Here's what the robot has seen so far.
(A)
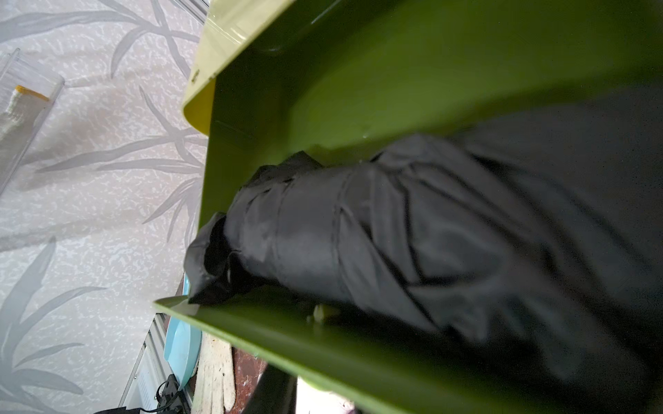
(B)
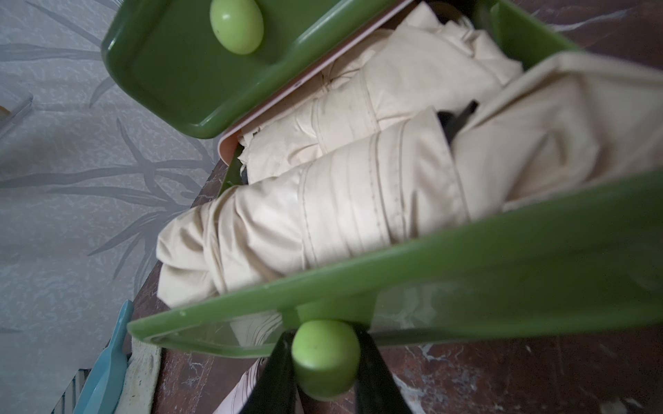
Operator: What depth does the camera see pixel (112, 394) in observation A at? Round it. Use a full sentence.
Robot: The distance between the lens and pixel (112, 394) in observation A is 0.60 m.
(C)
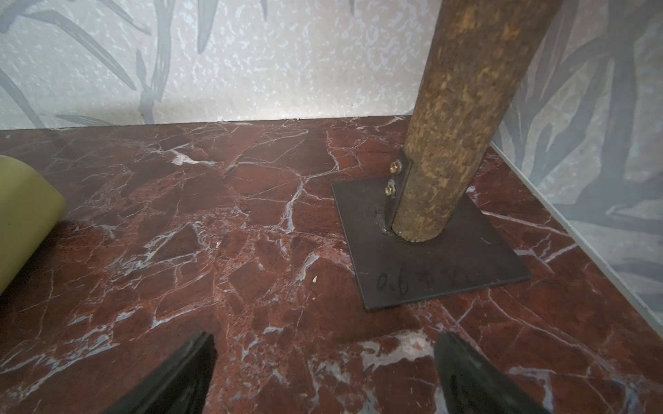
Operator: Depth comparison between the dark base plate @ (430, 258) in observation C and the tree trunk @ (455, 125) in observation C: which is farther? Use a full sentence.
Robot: In terms of distance to the camera, between the dark base plate @ (430, 258) in observation C and the tree trunk @ (455, 125) in observation C the larger belongs to the dark base plate.
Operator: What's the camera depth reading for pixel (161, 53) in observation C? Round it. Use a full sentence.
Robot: From the lens, pixel (161, 53) in observation C is about 0.36 m away.
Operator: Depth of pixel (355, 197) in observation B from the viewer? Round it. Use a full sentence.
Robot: Pixel (355, 197) in observation B appears at a camera distance of 0.07 m.
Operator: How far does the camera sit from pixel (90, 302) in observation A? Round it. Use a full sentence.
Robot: The camera sees pixel (90, 302) in observation A at a depth of 0.54 m.
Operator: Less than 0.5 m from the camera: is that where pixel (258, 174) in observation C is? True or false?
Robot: true
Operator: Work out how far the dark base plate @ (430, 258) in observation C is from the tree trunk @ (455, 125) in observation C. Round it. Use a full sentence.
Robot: The tree trunk @ (455, 125) in observation C lies at a distance from the dark base plate @ (430, 258) in observation C of about 0.11 m.
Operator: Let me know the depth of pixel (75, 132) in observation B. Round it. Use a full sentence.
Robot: Along the camera's viewing axis, pixel (75, 132) in observation B is 0.51 m out.
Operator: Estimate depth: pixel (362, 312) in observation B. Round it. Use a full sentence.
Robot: By my estimate, pixel (362, 312) in observation B is 0.07 m from the camera.
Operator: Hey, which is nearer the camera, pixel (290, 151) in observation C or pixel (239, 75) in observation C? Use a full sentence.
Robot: Comparing pixel (290, 151) in observation C with pixel (239, 75) in observation C, the nearer to the camera is pixel (290, 151) in observation C.
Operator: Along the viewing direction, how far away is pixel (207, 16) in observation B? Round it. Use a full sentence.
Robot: Pixel (207, 16) in observation B has a depth from the camera of 0.12 m.
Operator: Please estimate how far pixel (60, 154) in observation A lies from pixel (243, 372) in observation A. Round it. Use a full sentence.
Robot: As the crow flies, pixel (60, 154) in observation A to pixel (243, 372) in observation A is 0.55 m.
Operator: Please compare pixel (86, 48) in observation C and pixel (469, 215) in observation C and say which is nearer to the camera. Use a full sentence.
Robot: Comparing pixel (86, 48) in observation C with pixel (469, 215) in observation C, the nearer to the camera is pixel (469, 215) in observation C.
